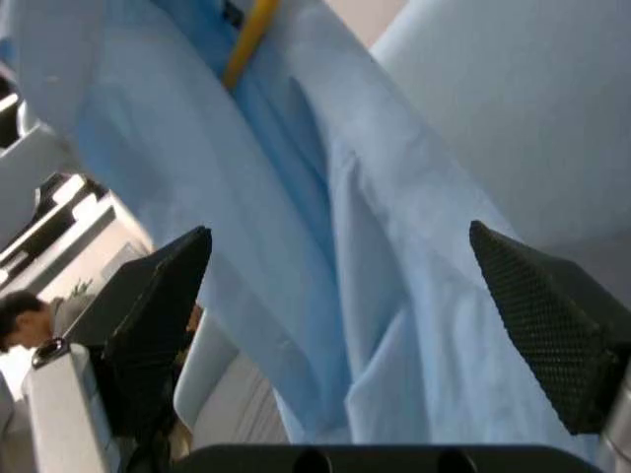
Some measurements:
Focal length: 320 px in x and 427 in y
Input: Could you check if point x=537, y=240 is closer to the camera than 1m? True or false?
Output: True.
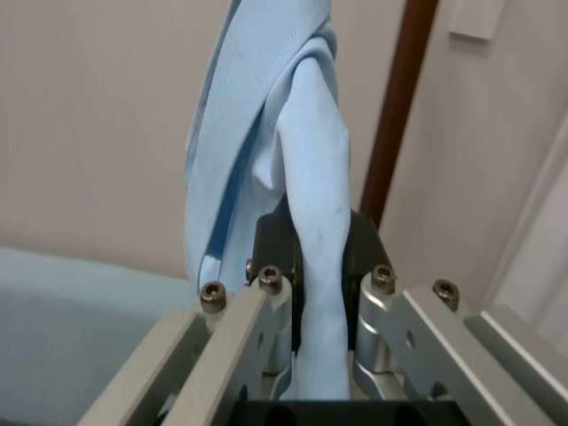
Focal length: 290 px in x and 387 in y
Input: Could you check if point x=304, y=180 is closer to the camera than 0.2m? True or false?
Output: True.
